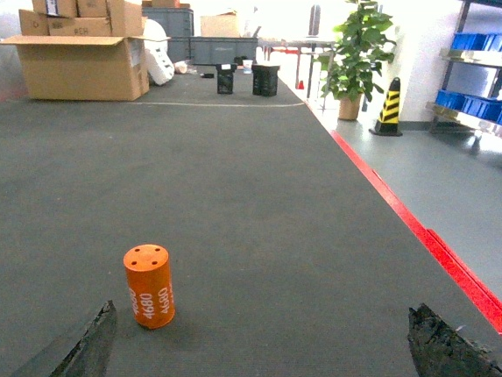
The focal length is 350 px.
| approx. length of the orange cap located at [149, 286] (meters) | 0.090 |
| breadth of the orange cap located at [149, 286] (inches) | 1.7 |
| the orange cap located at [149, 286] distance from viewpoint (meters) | 0.343 |
